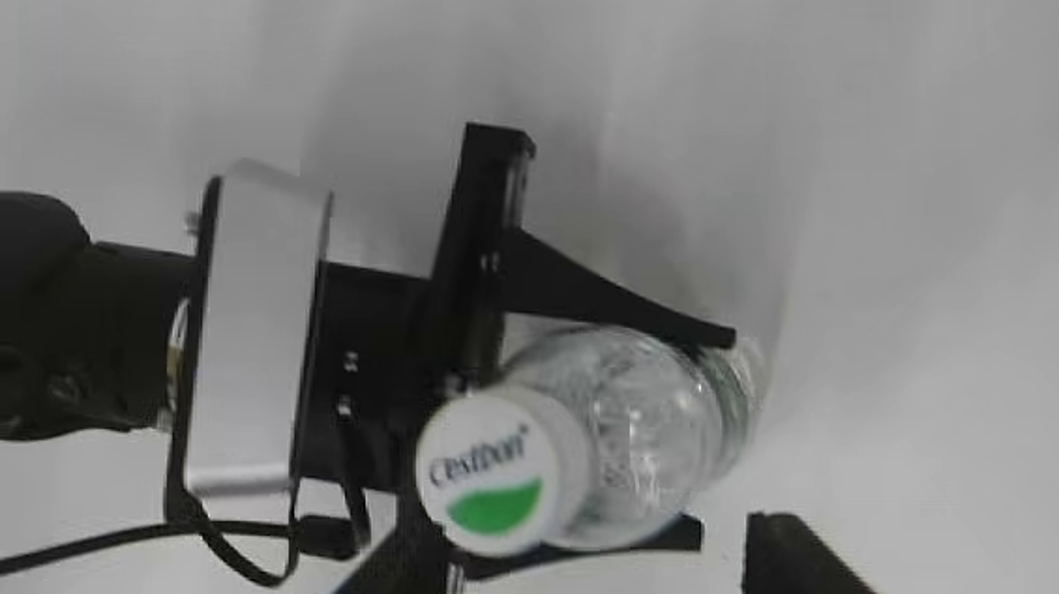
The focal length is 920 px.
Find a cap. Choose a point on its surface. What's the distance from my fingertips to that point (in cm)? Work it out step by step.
Where the fingertips would meet: pixel (595, 585), depth ≈ 12.1 cm
Cap: pixel (492, 478), depth ≈ 17.2 cm
Forward = object depth - fingertip depth = 17.2 - 12.1 = 5.1 cm
Right of the fingertips ≈ -2.0 cm
Down from the fingertips ≈ -0.9 cm
Total distance = √(forward² + right² + down²) = √(5.1² + (-2.0)² + (-0.9)²) = 5.6 cm
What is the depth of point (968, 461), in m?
0.316
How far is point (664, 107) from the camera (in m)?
0.336
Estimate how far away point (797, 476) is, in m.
0.335
